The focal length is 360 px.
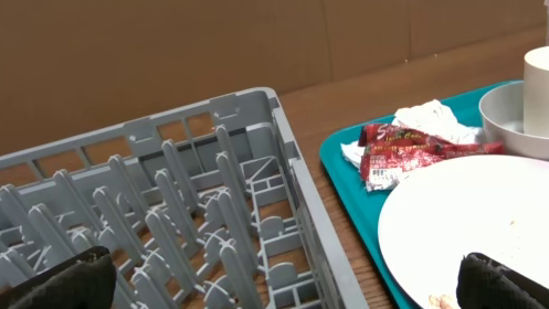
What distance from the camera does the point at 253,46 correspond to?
0.572m

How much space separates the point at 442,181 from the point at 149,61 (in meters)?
0.459

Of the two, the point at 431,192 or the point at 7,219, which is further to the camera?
the point at 7,219

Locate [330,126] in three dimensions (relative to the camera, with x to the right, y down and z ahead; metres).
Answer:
(0.077, -0.039, 0.486)

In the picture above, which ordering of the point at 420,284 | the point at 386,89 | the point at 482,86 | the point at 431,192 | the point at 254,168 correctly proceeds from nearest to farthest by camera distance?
the point at 420,284 < the point at 431,192 < the point at 254,168 < the point at 482,86 < the point at 386,89

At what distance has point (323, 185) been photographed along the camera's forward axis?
0.382 meters

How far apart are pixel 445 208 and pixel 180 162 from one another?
263mm

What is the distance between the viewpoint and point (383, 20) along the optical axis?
0.579 m

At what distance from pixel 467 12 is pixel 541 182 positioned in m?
0.414

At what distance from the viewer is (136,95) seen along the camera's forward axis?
0.590 m

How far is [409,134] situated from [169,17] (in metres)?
0.390

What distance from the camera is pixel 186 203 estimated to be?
0.394m

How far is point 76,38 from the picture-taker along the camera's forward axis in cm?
53.3

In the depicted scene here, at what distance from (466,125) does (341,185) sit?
179mm

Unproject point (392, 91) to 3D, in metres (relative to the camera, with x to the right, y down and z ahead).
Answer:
(0.179, -0.096, 0.534)

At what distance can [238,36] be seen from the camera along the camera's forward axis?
56.1 cm

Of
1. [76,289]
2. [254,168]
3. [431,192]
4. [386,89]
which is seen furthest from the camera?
[386,89]

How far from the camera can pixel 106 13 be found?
520mm

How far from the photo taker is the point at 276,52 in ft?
1.909

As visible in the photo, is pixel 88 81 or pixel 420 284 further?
pixel 88 81

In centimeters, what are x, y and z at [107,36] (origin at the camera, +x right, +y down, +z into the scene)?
(-24.9, -17.6, 53.7)

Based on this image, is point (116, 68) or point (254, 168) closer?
point (254, 168)

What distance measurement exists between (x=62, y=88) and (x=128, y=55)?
12.0 cm
